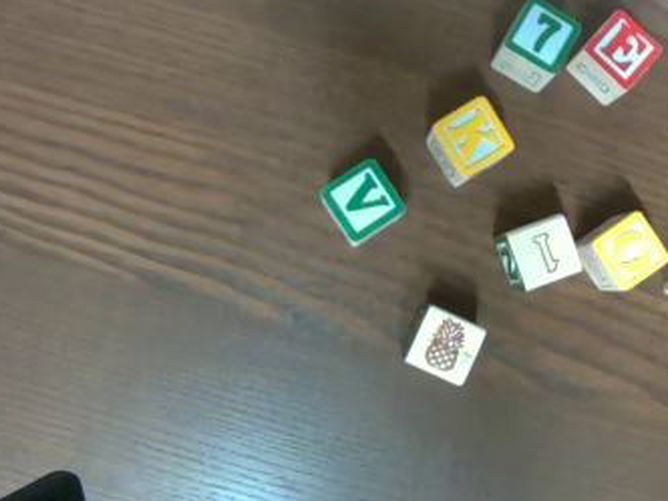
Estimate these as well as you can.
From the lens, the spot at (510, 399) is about 13 inches away.
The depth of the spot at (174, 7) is 14 inches.
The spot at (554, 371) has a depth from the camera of 13 inches.
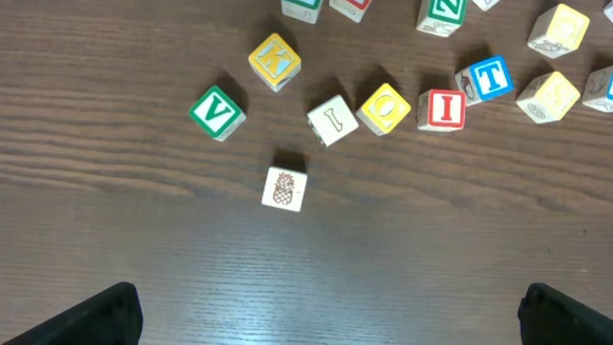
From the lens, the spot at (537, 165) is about 13 inches away.
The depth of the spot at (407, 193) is 13 inches.
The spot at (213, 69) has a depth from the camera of 13 inches.
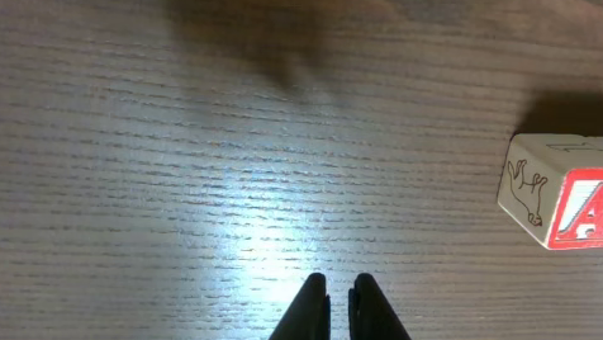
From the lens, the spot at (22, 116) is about 5 inches away.
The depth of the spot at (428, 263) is 6 inches.
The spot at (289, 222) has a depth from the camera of 6 inches.
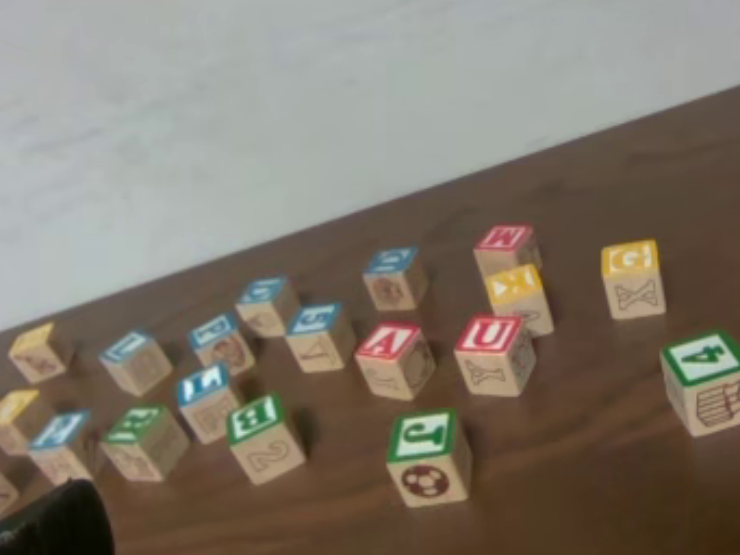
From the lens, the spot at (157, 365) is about 20 inches away.
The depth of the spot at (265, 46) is 22 inches.
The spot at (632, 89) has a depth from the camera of 23 inches.
